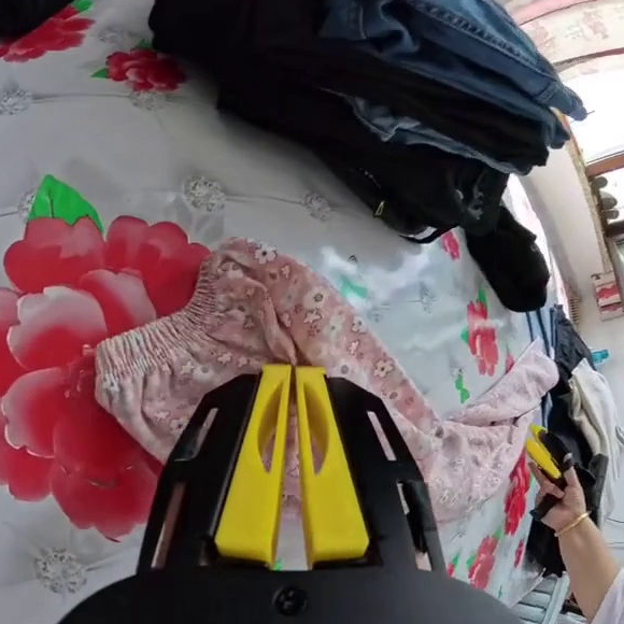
1. Estimate depth: point x=103, y=283. (Unit: inches)
6 inches
2. When you look at this picture and think about how far things are from the camera, which would you say is nearer, point x=94, y=422 or point x=193, y=515?
point x=193, y=515
3. What's the z-distance of point x=183, y=376 from the camera? (Unit: inches)
6 inches
4. How much farther than point x=419, y=115 is point x=538, y=228 from the camera? (Unit: inches)
41 inches
5. Estimate the camera's range to point x=218, y=320. (Unit: inches)
7 inches
